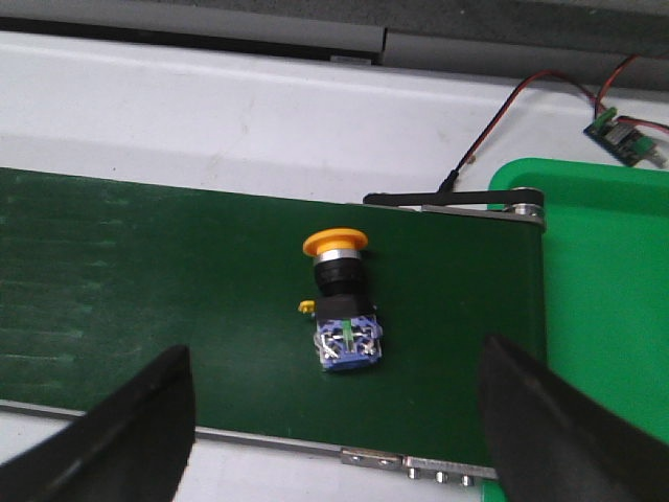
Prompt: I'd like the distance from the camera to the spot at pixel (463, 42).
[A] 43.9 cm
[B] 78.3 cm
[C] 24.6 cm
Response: A

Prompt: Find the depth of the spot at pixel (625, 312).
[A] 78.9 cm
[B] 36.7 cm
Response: B

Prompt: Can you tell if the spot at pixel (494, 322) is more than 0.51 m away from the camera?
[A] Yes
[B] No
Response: B

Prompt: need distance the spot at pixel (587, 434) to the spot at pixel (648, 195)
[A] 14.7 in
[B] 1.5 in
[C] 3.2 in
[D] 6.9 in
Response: A

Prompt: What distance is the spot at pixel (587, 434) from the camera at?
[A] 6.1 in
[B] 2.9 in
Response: B

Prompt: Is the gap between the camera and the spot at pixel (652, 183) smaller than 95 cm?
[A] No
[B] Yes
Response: B

